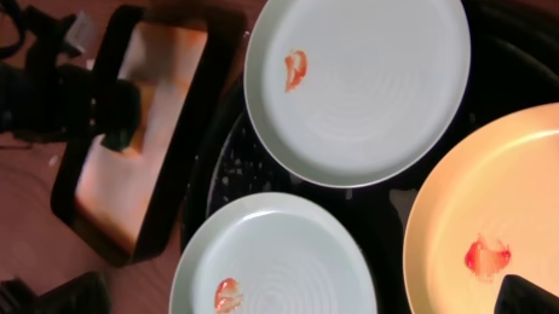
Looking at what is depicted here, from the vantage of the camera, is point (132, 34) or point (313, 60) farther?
point (132, 34)

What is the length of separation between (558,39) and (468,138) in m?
0.082

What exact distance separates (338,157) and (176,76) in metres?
0.230

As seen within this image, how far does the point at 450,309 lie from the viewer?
0.810 ft

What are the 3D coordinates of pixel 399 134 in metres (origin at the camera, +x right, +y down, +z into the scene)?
(0.089, -0.016, 0.287)

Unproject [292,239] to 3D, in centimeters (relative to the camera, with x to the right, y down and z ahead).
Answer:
(1.1, 6.9, 32.4)

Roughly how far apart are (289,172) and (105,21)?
402 millimetres

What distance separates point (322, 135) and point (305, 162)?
0.086 ft

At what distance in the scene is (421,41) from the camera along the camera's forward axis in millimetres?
280

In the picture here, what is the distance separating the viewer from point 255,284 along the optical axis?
332mm

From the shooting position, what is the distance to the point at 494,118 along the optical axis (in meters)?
0.258

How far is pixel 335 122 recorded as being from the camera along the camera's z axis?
0.318 m

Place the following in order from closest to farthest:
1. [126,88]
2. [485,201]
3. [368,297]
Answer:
1. [485,201]
2. [368,297]
3. [126,88]

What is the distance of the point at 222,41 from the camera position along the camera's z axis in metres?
0.418

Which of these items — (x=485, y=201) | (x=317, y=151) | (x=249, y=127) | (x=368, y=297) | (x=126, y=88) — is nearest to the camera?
(x=485, y=201)

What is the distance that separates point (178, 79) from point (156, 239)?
7.00 inches

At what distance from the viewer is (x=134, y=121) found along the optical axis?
1.531ft

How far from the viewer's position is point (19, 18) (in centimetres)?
37.4

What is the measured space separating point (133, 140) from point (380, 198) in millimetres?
311

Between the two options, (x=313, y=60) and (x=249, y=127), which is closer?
(x=313, y=60)

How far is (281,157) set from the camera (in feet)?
1.089

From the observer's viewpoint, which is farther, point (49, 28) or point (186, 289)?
point (49, 28)

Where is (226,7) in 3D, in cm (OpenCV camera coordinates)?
(-5.7, -16.3, 43.4)
